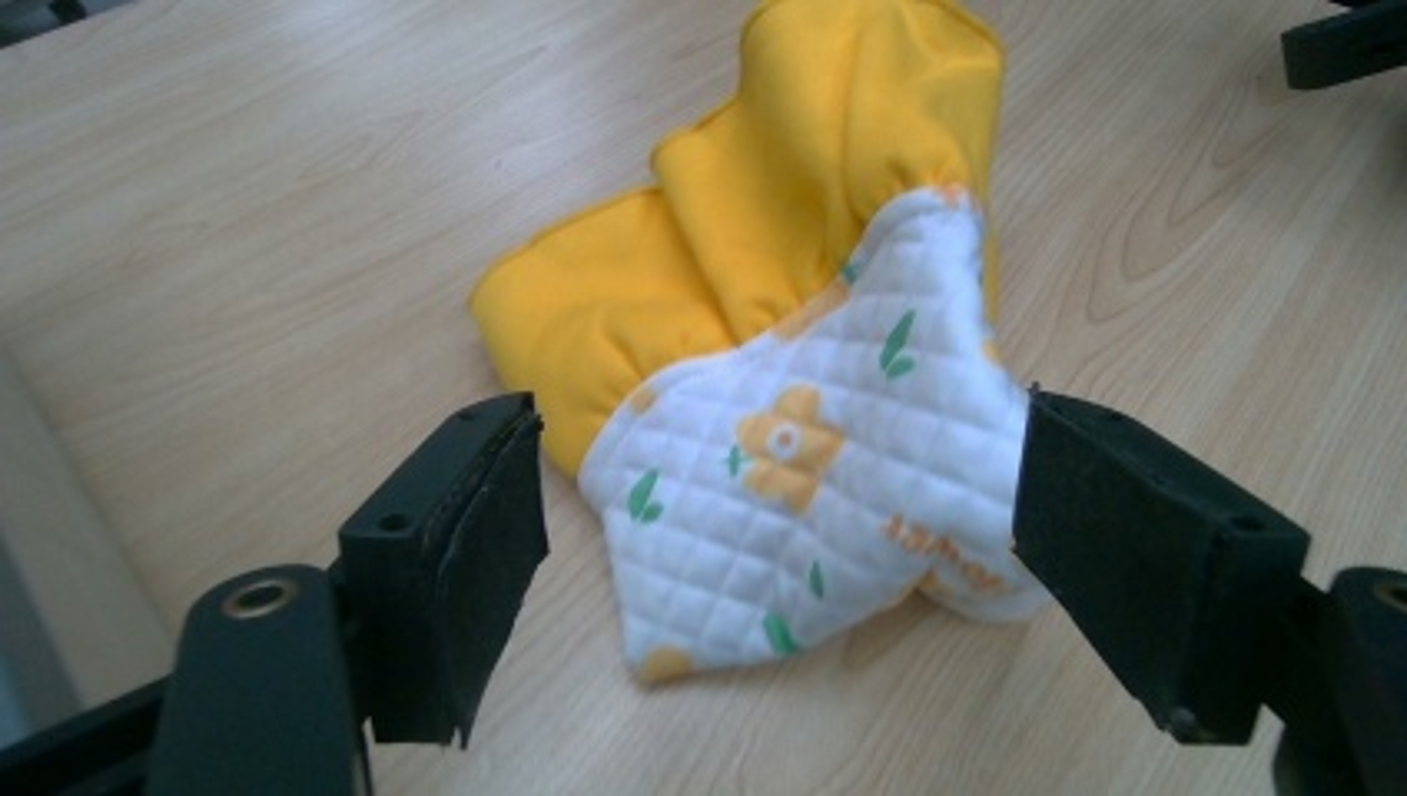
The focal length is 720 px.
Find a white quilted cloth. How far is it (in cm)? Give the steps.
Pixel: (798, 472)
Edge pixels: (582, 471), (1024, 395)
Size in the image = √((1024 - 582)² + (471 - 395)²) = 448 px
Physical size ≈ 11.3 cm
Depth = focal length · physical size / size in the image = 720 · 11.3 / 448 = 18.2 cm
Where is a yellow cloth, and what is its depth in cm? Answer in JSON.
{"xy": [665, 273], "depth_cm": 21.7}
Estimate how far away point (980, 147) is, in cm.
17.0
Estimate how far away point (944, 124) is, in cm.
16.5
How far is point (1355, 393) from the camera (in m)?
0.234
